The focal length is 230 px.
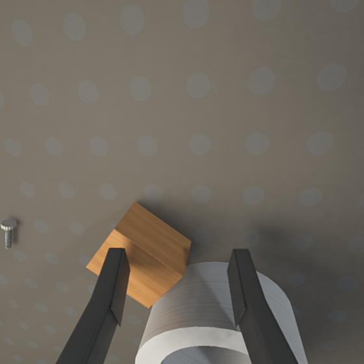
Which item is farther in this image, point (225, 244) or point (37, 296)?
point (37, 296)

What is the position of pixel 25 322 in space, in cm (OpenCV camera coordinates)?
(-16.0, 14.4, 23.8)

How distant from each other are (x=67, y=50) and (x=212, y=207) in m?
0.12

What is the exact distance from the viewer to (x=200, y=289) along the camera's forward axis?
0.473 feet

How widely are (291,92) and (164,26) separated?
6.9 cm

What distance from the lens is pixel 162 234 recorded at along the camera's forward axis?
0.481 feet

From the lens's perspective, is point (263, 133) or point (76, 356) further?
point (263, 133)

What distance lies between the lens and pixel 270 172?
0.13 metres

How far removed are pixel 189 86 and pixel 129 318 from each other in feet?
0.65

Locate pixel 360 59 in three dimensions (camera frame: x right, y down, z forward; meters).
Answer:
(0.080, -0.055, 0.104)

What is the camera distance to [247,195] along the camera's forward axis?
14.0 cm

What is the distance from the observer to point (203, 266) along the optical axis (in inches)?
6.36

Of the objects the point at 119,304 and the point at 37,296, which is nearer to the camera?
the point at 119,304

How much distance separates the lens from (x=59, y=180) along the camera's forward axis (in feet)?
0.52

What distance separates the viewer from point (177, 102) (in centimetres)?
12.5

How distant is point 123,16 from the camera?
0.373 feet

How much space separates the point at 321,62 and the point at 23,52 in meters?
0.15
